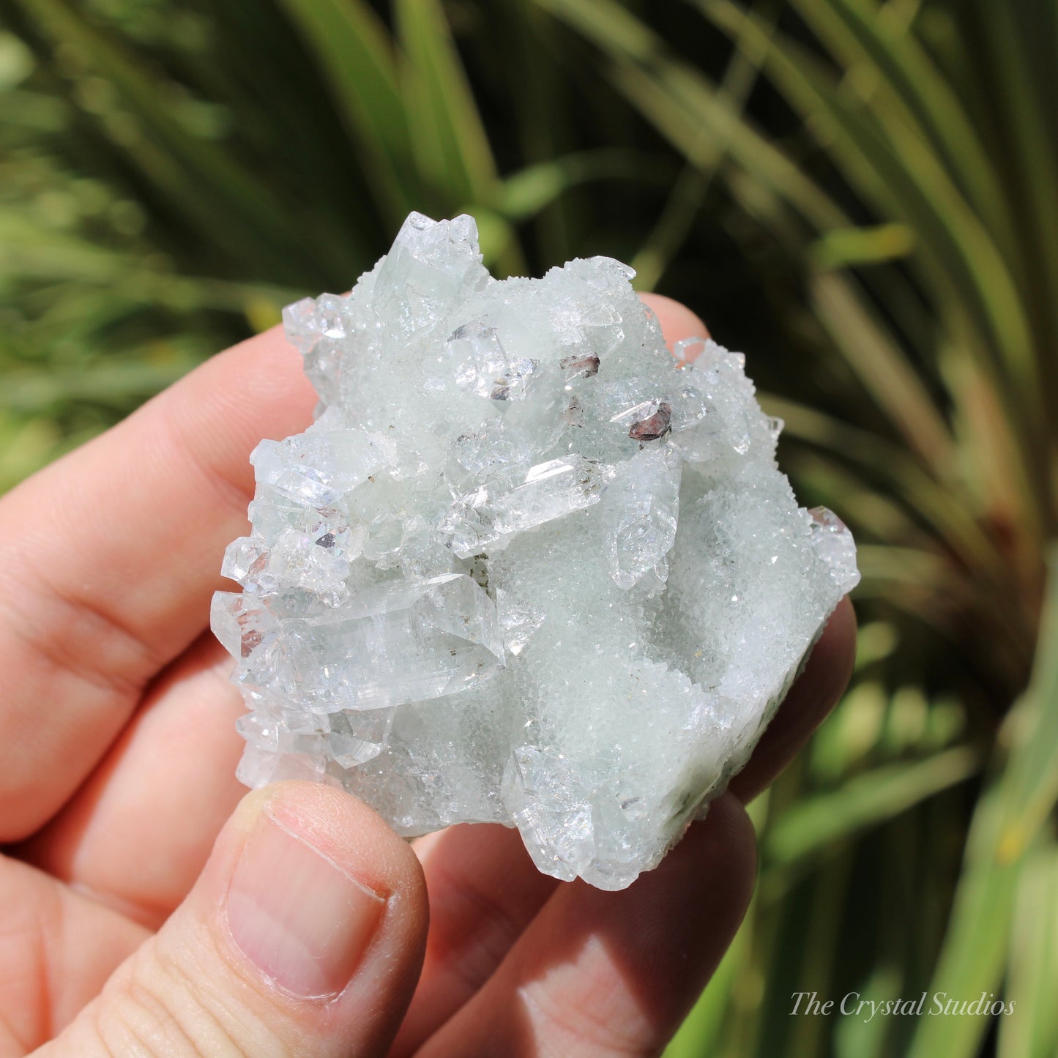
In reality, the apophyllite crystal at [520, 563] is 2.0 inches wide.
